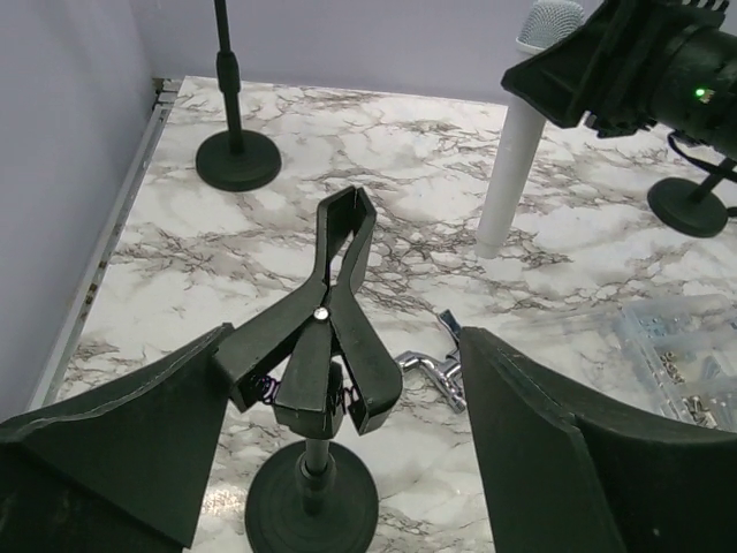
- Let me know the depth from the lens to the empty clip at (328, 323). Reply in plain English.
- Seen from the camera, the empty clip at (328, 323) lies at a depth of 13.2 centimetres.
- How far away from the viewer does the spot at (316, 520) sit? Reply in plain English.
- The estimated depth of the spot at (316, 520) from the camera is 35.9 centimetres.
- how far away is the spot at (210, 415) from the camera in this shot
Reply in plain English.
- The image puts the spot at (210, 415) at a depth of 12.5 centimetres.
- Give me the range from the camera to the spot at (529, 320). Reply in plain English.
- The z-distance from the camera to the spot at (529, 320) is 51.2 centimetres.
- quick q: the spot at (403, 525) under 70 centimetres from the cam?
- yes
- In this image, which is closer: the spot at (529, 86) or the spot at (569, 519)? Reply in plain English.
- The nearer to the camera, of the spot at (529, 86) and the spot at (569, 519), is the spot at (569, 519).
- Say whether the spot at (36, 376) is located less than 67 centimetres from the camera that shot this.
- yes
